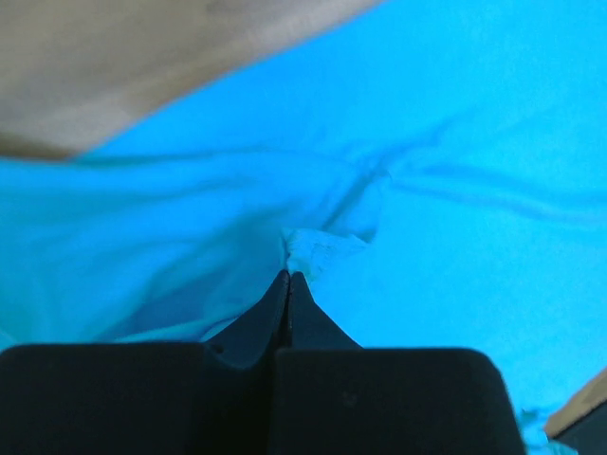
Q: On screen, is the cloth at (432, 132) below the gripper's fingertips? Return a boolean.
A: False.
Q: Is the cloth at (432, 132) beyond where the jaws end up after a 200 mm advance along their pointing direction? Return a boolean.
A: False
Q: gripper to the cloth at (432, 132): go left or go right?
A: Right, that's it.
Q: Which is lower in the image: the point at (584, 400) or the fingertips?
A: In the image, the point at (584, 400) appears lower than the fingertips.
